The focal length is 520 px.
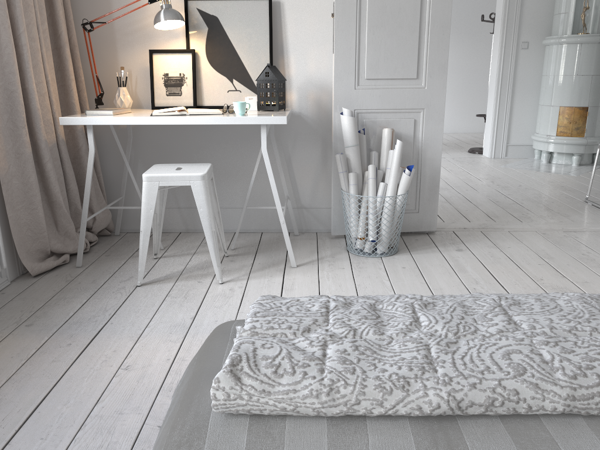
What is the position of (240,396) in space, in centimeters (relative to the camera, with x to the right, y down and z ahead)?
(-7, 22, 65)

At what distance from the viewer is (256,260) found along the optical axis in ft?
9.24

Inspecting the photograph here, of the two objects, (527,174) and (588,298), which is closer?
(588,298)

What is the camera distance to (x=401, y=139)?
306cm

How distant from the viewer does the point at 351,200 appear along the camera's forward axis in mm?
2793

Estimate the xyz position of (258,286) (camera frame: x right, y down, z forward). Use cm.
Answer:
(-20, 30, 247)

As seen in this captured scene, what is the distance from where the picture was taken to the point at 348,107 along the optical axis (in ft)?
9.73

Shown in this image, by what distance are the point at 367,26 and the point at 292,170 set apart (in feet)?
3.08

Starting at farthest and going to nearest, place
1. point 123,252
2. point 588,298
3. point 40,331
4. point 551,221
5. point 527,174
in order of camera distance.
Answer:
point 527,174 > point 551,221 > point 123,252 > point 40,331 > point 588,298

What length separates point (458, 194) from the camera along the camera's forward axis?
4354 mm

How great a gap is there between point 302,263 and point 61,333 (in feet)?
4.00

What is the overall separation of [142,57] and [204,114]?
2.57 feet

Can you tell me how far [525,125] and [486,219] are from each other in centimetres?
305

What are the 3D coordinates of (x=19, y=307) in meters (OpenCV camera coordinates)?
(-1.22, 0.37, 2.26)

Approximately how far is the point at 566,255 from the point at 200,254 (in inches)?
80.2

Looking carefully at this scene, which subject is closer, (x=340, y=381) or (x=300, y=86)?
(x=340, y=381)

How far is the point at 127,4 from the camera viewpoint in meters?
2.80

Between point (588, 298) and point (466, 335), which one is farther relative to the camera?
point (588, 298)

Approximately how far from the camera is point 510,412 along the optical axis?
633 millimetres

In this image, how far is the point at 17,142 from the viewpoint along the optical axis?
2436mm

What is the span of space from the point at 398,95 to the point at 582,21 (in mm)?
3604

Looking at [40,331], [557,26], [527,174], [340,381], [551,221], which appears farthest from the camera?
[557,26]

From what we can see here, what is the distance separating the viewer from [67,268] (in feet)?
8.91
